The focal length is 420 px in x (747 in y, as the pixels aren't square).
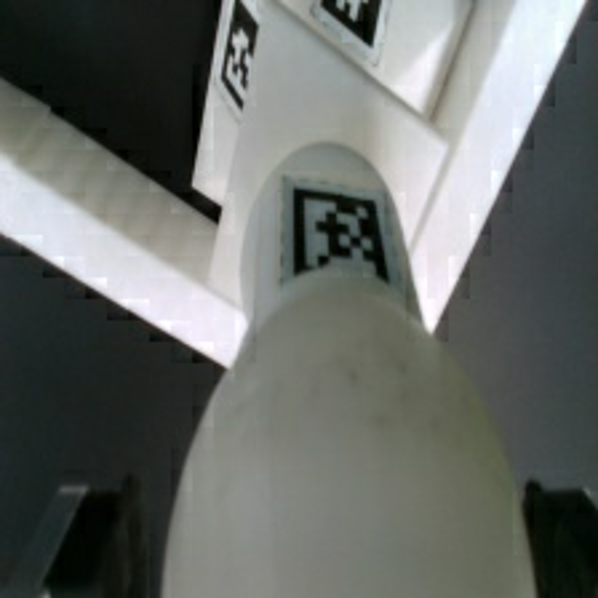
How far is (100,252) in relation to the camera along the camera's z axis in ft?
0.545

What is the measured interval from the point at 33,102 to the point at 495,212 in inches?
7.93

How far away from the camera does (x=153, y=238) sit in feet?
0.555

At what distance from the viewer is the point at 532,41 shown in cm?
14.1

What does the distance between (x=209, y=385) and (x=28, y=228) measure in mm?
97

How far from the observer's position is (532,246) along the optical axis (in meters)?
0.202

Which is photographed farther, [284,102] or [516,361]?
[516,361]

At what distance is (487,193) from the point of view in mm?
160

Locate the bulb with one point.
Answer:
(343, 401)

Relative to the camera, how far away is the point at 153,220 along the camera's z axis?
0.569ft

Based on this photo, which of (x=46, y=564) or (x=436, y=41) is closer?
(x=46, y=564)

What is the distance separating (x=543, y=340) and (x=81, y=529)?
22.0 centimetres

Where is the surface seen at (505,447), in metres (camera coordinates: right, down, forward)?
(0.118, 0.050, 0.246)

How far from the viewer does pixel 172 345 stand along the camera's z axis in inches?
8.73

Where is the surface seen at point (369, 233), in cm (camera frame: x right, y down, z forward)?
(1.5, -0.8, 9.7)

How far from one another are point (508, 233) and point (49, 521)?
0.632 feet

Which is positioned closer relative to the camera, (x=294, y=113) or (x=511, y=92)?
(x=294, y=113)

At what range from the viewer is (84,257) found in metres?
0.167
